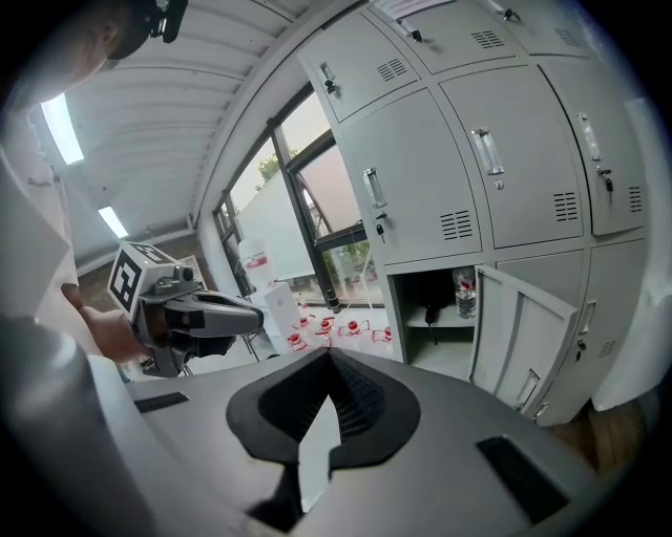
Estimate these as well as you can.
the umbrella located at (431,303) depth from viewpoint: 53.7 centimeters.
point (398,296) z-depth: 52.3 centimeters.
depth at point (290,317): 136.9 centimeters.
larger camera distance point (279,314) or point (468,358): Point (279,314).
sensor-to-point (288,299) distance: 138.8 centimeters.
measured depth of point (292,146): 139.0 centimeters.
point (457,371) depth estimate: 45.4 centimeters.
